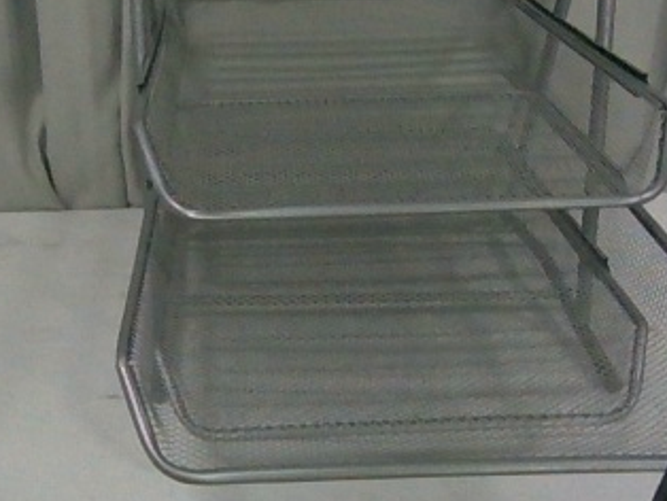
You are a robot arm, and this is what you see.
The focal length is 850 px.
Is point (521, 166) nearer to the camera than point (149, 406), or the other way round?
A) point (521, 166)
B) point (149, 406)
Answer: B) point (149, 406)
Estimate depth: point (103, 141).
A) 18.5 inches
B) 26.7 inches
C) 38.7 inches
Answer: B) 26.7 inches
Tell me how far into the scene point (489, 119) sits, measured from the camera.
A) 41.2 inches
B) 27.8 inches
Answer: B) 27.8 inches
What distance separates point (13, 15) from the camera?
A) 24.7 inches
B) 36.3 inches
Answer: A) 24.7 inches
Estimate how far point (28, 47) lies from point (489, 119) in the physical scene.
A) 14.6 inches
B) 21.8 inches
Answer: A) 14.6 inches
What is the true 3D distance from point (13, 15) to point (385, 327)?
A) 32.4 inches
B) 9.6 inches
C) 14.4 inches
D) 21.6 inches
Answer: C) 14.4 inches
